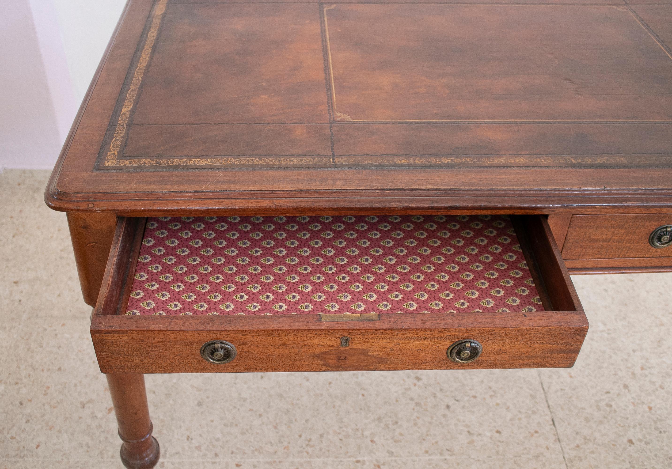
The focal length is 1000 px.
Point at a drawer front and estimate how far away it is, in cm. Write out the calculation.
Location: (343, 330)
Opposite edges: (91, 330), (584, 323)
Span in pixels = √((584 - 91)² + (330 - 323)²) = 493 px
True span ≈ 53.0 cm
Distance = focal length · true span / span in pixels = 1000 · 53.0 / 493 = 107.5 cm
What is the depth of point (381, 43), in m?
1.386
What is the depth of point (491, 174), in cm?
114.0
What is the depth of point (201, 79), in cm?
129.3
